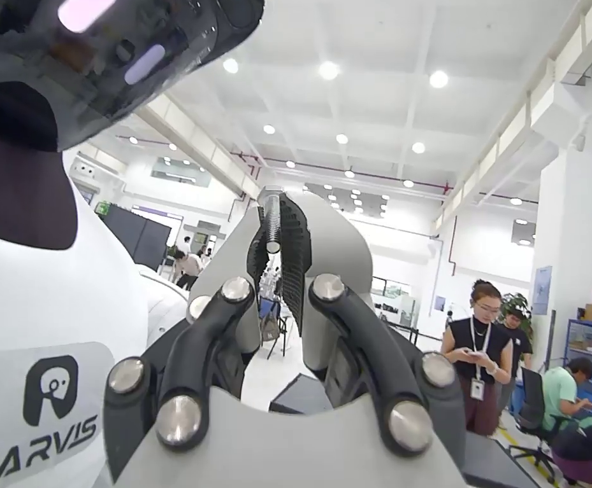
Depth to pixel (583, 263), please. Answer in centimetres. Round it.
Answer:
Depth: 365 centimetres.
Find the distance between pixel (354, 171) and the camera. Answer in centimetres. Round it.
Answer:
Somewhere near 712 centimetres.
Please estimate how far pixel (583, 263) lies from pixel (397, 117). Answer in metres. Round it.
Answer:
Around 3.31 metres, point to point.
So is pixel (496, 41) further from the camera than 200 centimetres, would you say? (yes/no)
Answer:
yes
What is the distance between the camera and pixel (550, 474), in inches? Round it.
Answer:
I'd say 112 inches.
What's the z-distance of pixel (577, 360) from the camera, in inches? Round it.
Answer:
I'd estimate 128 inches.
